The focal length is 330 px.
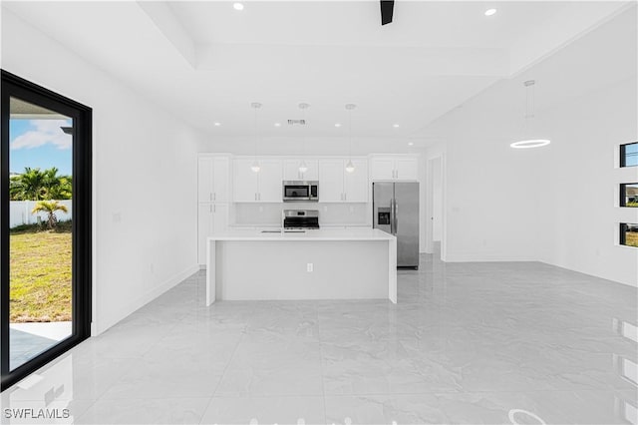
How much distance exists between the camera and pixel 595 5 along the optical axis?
2912 mm

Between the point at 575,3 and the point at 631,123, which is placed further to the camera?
the point at 631,123

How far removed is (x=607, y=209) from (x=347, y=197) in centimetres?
452

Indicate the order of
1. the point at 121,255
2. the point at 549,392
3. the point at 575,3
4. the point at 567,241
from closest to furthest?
the point at 549,392, the point at 575,3, the point at 121,255, the point at 567,241

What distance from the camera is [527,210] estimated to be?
754 cm

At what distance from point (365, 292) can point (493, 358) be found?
207 centimetres

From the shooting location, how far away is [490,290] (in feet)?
16.5

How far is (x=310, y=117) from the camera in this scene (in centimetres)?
562

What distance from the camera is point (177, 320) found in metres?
3.79

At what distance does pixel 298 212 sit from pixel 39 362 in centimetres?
502

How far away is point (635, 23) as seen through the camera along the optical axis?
9.88 feet

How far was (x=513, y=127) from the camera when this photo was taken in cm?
724

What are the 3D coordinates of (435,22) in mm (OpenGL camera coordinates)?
(1125, 1840, -3219)

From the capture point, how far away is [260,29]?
11.0 feet

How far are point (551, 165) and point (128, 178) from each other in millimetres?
7794

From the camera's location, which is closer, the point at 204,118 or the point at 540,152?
the point at 204,118

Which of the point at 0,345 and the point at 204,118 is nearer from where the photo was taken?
the point at 0,345

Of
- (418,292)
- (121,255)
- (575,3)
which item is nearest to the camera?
(575,3)

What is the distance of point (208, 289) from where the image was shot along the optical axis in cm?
441

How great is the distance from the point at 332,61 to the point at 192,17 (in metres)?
1.45

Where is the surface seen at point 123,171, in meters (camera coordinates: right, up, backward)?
(-2.30, 0.49, -3.90)

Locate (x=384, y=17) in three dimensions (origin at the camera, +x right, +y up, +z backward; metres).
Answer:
(0.58, 1.72, -2.93)

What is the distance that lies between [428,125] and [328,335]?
5017mm
